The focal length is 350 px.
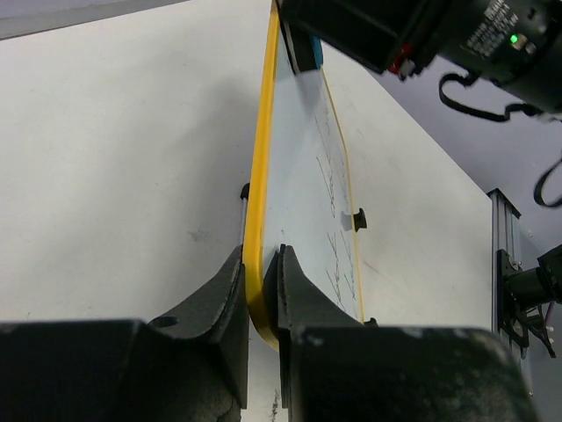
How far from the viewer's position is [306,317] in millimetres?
77

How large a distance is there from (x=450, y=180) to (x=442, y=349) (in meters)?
0.799

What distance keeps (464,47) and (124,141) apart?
0.302 meters

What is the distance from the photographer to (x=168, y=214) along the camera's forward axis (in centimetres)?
33.1

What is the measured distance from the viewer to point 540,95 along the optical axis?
227 millimetres

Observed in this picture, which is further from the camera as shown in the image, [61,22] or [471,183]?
[471,183]

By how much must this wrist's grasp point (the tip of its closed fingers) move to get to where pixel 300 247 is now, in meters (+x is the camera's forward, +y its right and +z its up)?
(0.035, 0.016, 0.000)

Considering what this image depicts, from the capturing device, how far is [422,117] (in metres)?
0.821

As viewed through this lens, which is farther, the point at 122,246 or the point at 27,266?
the point at 122,246

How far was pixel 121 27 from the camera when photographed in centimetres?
41.4

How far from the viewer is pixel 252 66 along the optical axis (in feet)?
1.734

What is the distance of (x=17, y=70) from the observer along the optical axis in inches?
12.35

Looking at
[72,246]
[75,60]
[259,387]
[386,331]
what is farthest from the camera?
[75,60]

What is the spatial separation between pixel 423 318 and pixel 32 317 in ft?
1.452

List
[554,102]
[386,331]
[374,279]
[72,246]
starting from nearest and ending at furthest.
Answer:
[386,331], [554,102], [72,246], [374,279]

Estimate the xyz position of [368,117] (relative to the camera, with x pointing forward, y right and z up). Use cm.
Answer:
(66.4, 17.2, 18.8)

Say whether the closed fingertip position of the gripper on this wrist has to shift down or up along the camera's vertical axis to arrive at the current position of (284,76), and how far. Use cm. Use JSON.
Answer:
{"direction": "up", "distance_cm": 10.7}

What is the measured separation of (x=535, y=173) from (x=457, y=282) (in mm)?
420

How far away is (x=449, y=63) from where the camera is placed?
2.406 ft

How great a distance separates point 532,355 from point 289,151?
0.642 m

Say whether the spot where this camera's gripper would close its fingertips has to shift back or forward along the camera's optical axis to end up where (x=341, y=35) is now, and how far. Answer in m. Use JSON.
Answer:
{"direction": "forward", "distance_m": 0.081}

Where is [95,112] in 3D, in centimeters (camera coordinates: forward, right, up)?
(33.9, -18.2, 10.2)

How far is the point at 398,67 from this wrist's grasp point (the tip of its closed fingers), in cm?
16.5

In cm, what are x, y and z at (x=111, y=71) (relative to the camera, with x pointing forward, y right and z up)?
(37.4, -18.3, 15.7)

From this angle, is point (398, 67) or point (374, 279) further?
point (374, 279)

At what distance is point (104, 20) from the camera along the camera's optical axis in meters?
0.404

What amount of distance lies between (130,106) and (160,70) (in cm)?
7.8
